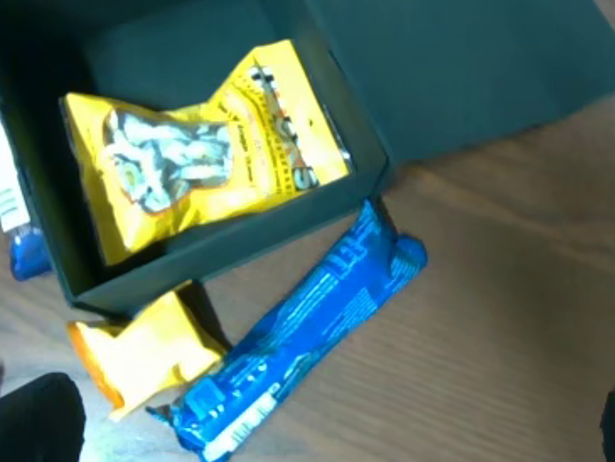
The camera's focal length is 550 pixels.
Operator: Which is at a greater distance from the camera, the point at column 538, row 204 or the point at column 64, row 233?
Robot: The point at column 538, row 204 is more distant.
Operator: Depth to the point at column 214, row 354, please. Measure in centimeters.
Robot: Depth: 31.9 cm.
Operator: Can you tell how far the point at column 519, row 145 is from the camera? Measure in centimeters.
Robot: About 38.5 cm.
